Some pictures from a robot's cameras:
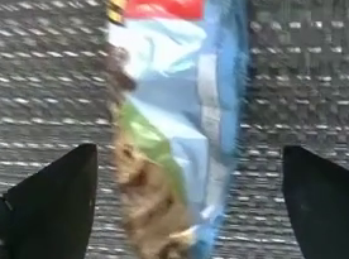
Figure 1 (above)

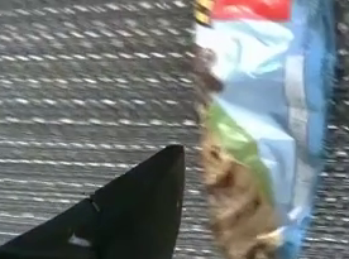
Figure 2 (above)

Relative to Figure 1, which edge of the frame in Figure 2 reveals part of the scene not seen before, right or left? Left.
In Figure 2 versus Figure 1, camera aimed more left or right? Left.
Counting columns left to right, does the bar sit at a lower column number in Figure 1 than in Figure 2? Yes.
